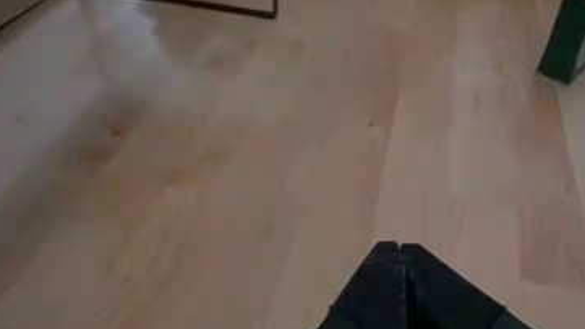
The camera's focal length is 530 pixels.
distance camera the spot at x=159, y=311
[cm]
27 cm.
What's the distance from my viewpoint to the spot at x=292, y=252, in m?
0.29 m.
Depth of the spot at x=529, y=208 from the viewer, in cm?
32 cm.
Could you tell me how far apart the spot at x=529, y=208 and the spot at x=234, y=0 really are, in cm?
35 cm.
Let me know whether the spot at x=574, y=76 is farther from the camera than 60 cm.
No.
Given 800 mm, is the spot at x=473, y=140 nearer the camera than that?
Yes.
